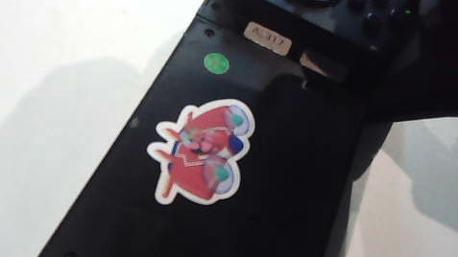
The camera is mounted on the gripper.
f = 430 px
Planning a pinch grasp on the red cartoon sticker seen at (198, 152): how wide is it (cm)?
about 3.3 cm

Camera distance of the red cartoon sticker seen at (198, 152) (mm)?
about 146 mm

